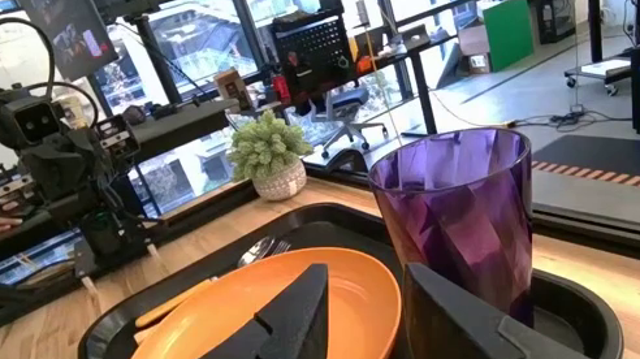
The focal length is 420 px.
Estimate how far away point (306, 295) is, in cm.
8.3
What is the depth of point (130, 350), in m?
0.460
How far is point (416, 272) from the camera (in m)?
0.098
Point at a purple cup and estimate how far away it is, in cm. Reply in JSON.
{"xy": [445, 191], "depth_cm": 20.5}
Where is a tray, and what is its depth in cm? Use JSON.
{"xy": [575, 316], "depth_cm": 30.4}
